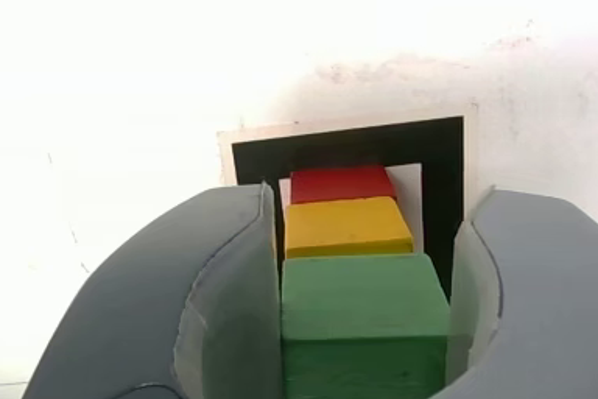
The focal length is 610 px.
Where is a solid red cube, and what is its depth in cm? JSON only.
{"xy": [316, 184], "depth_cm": 24.4}
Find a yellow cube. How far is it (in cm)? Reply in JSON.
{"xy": [341, 226], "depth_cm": 19.8}
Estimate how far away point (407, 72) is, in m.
0.245
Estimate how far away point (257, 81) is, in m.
0.247
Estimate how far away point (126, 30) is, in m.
0.241
